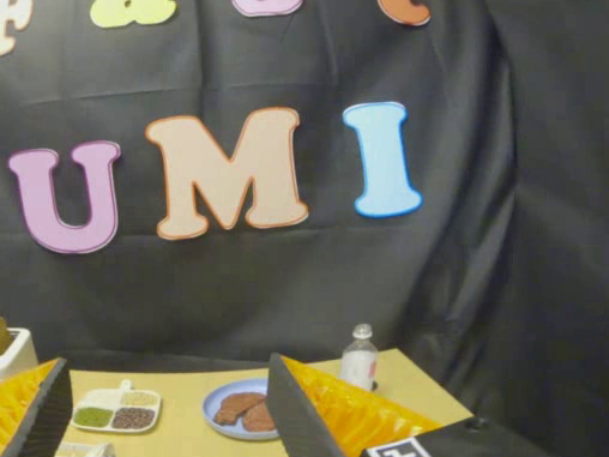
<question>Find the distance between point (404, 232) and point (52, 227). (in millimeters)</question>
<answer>roughly 873 mm</answer>
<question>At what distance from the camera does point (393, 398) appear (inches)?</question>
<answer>Roughly 27.5 in from the viewpoint.</answer>
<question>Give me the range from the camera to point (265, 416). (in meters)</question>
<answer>Somewhere near 0.633 m.</answer>
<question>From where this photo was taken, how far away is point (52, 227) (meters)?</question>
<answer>About 0.816 m.</answer>
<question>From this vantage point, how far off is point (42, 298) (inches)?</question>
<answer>Its depth is about 32.9 in.</answer>
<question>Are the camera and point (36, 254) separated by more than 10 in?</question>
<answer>yes</answer>
